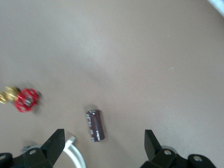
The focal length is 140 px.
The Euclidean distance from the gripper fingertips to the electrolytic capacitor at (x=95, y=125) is 0.116 meters.
